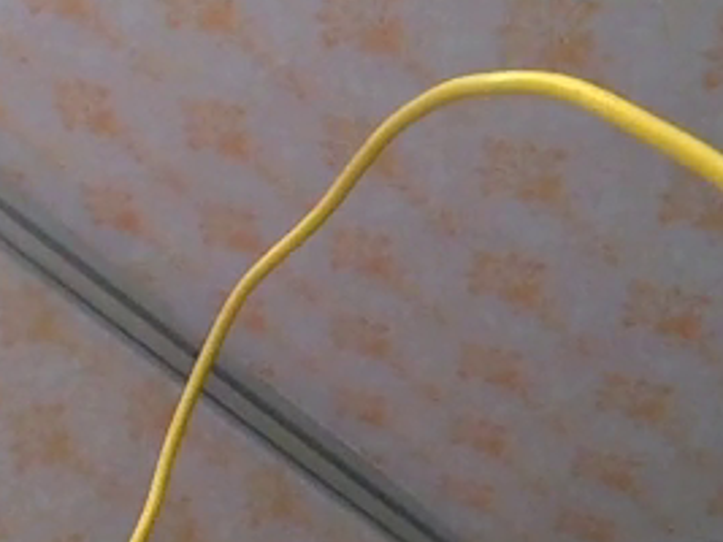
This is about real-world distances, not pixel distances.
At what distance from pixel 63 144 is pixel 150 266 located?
12.0cm

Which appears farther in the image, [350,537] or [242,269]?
[350,537]

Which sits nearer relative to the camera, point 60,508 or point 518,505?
point 60,508

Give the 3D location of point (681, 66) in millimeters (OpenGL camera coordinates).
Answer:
(143, 92, -486)

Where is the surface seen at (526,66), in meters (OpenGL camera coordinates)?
(0.079, 0.098, -0.517)

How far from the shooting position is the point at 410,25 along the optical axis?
522mm

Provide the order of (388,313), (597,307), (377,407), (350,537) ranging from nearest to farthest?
(597,307) → (388,313) → (377,407) → (350,537)

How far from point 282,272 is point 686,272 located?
271 mm

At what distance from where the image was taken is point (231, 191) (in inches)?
26.54

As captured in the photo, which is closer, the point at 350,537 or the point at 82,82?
the point at 82,82

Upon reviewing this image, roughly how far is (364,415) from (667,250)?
12.93 inches

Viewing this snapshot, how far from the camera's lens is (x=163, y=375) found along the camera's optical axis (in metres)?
0.827

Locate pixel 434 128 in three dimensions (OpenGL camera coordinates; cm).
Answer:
(3.8, 7.6, -57.1)

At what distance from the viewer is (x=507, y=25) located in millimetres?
502

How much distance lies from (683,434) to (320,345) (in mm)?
258

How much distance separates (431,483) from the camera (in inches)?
34.63

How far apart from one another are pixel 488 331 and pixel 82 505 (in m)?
0.320

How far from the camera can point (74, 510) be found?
2.469 feet

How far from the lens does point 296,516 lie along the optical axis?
867 mm

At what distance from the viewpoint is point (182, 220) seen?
0.721 meters

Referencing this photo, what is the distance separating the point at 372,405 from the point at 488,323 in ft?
0.552

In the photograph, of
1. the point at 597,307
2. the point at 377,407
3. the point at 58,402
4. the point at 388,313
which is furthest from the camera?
the point at 377,407

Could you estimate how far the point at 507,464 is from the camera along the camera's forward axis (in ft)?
2.657
